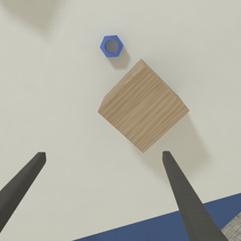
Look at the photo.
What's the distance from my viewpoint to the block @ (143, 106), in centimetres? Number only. 17.3
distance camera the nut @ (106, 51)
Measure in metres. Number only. 0.198
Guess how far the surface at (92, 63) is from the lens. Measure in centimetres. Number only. 21.0
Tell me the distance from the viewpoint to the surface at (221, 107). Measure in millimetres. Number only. 217
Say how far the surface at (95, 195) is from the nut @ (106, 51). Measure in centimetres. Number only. 13.8
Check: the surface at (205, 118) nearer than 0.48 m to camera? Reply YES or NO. YES
